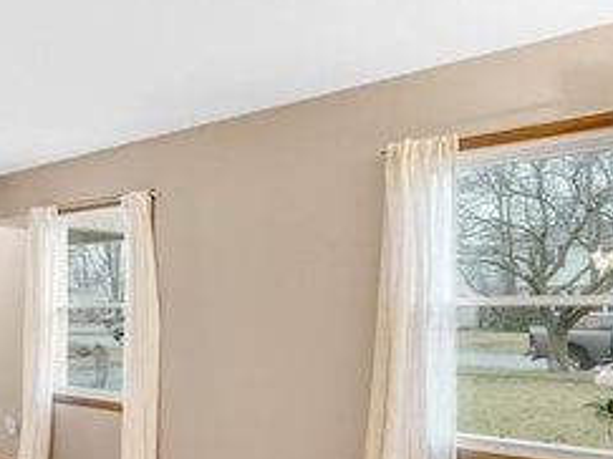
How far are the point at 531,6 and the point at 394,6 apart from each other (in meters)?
0.51

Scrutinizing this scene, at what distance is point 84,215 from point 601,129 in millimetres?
3225

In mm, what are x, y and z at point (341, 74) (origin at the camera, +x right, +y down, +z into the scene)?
(119, -716, 3667)

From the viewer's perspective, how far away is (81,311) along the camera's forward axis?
5.14 m

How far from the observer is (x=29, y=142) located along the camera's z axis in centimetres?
449

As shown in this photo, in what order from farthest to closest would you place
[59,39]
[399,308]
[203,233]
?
[203,233] > [399,308] > [59,39]

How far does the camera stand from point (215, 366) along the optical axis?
4184 millimetres

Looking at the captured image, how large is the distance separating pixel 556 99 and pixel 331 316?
1.36m

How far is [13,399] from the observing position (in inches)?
207

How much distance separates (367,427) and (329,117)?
1.59m

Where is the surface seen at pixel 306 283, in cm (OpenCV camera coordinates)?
(-3, 30, 392)

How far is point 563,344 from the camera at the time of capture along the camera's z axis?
3475 mm

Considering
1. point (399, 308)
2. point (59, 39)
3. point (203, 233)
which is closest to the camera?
point (59, 39)

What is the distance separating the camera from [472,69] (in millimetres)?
3606

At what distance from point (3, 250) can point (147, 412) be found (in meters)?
2.14

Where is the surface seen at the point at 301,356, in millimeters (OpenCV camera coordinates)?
(-49, 691, 3891)

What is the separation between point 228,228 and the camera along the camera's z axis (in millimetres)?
4217

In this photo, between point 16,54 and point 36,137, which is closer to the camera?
point 16,54

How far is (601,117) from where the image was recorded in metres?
3.30

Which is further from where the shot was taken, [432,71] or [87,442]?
[87,442]

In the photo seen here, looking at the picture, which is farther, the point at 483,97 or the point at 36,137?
the point at 36,137

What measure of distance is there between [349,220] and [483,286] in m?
0.69

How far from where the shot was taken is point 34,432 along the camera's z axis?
190 inches
